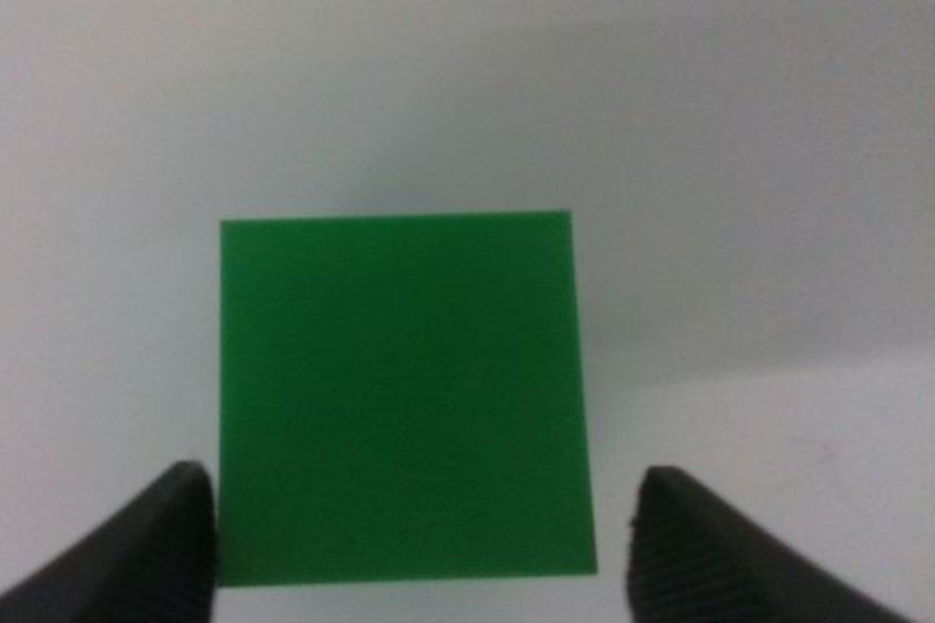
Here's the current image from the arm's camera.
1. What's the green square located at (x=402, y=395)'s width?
I'd say 0.049m.
